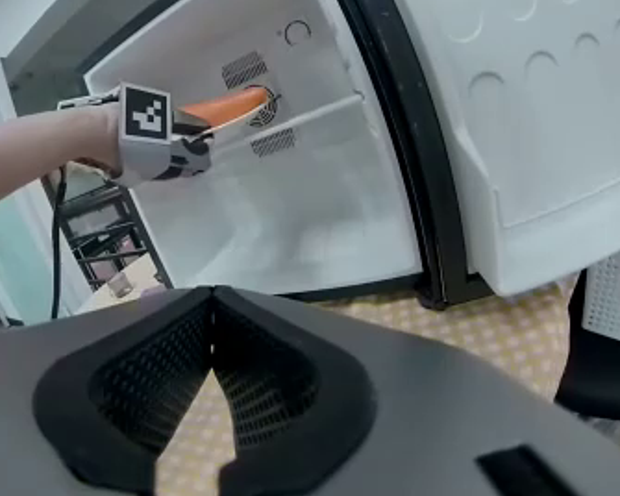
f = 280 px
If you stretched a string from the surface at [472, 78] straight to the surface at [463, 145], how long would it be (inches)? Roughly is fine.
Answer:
2
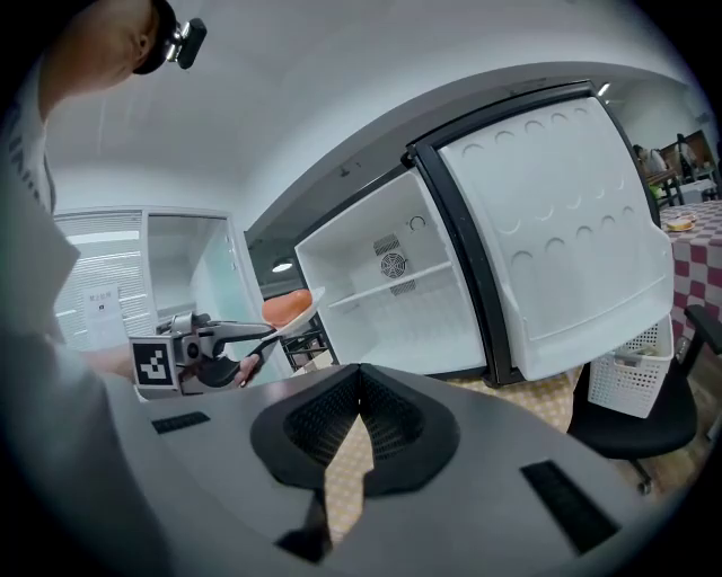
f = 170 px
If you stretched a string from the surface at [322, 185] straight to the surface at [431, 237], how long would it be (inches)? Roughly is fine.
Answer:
102
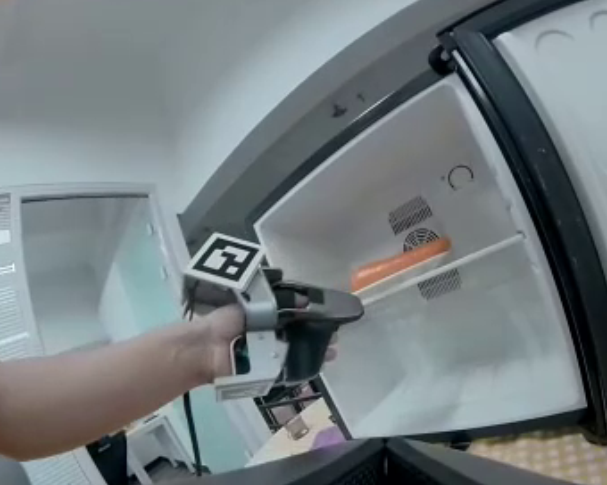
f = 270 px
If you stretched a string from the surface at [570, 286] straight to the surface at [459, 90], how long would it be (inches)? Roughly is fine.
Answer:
9
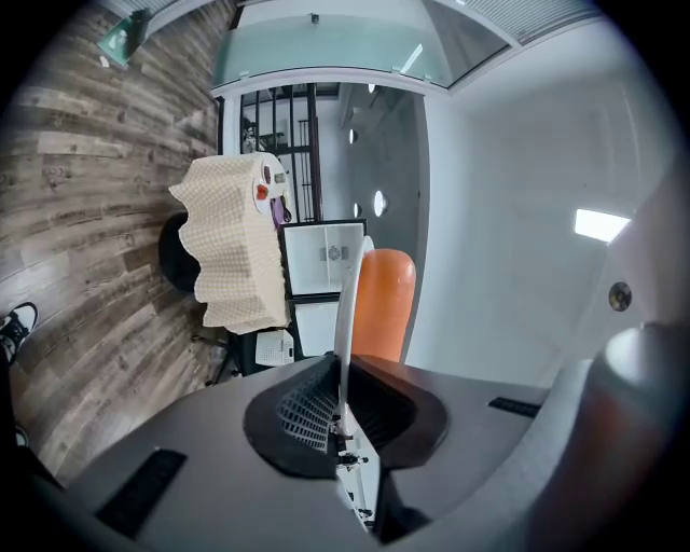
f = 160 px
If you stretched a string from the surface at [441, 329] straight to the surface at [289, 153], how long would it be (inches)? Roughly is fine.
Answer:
113
